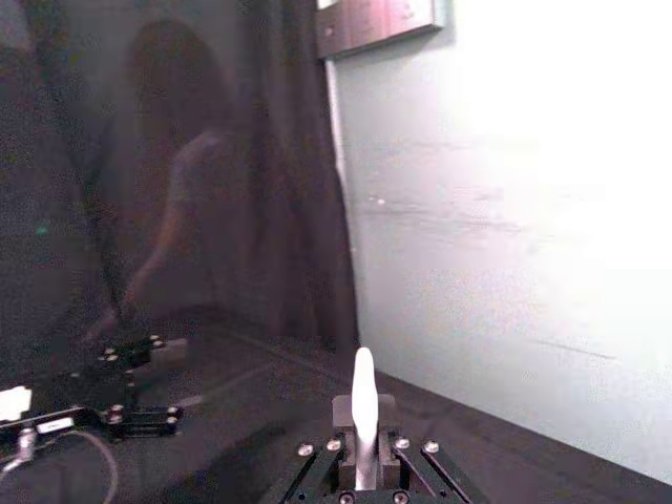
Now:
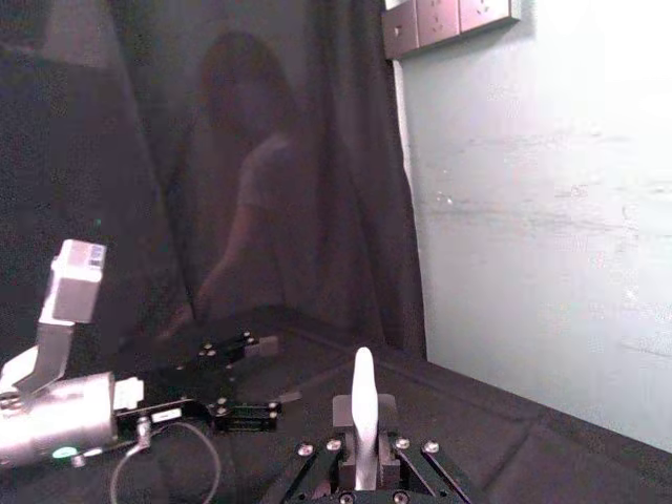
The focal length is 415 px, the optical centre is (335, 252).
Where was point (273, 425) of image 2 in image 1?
[172, 431]
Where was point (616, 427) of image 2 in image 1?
[530, 417]
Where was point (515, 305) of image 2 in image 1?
[441, 302]
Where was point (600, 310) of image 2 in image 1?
[515, 307]
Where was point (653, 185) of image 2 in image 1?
[559, 190]
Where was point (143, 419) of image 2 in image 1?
[27, 430]
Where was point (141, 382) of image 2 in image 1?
[28, 391]
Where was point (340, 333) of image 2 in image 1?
[268, 332]
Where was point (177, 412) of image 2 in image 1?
[69, 421]
